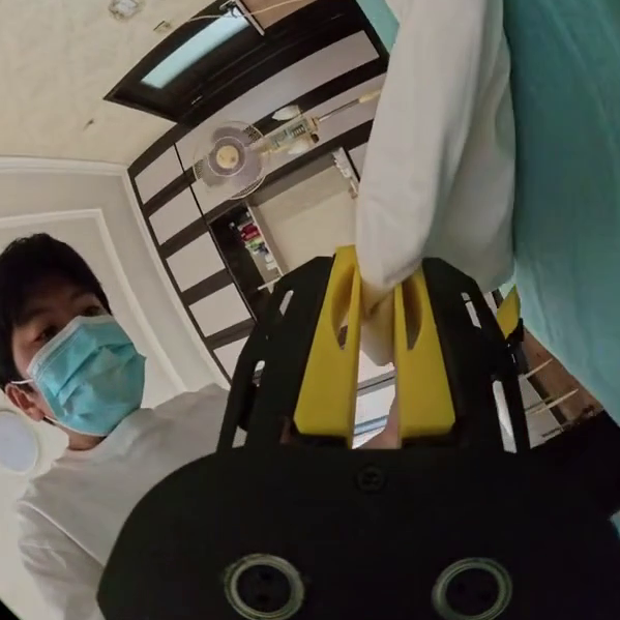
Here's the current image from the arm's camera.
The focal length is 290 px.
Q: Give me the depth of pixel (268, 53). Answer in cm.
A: That's 184.1 cm.
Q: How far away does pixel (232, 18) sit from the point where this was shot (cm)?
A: Approximately 129.5 cm.
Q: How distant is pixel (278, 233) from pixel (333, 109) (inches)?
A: Close to 51.2 in.
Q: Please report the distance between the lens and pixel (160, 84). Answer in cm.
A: Somewhere near 174.1 cm.
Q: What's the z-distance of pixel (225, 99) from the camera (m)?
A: Maybe 2.155 m.
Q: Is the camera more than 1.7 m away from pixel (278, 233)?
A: Yes
